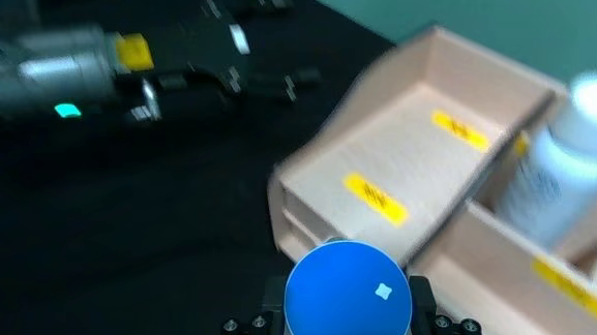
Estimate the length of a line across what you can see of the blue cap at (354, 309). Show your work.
Real size: about 4.8 cm
Opposite edges: (283, 306), (412, 312)
Size in the image = sqrt((412 - 283)^2 + (312 - 306)^2) = 129 px
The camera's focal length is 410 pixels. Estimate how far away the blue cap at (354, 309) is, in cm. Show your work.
Distance from the camera = focal length * real size / size in the image = 410 * 4.8 / 129 = 15.3 cm
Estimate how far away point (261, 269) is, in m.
0.331
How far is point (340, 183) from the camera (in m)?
0.289
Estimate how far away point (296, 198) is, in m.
0.284
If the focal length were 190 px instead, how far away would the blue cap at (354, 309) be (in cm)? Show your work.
Distance from the camera = focal length * real size / size in the image = 190 * 4.8 / 129 = 7.1 cm
